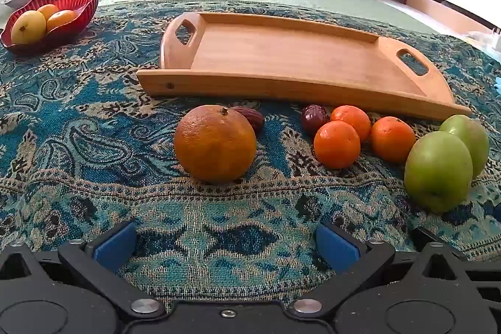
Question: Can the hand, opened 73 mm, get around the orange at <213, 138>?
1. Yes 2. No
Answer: 1

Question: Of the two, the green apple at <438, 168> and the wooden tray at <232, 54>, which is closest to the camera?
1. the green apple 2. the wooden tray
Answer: 1

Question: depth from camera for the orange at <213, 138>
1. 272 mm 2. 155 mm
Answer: 2

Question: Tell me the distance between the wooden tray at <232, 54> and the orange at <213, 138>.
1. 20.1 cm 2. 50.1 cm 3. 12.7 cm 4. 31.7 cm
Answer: 1

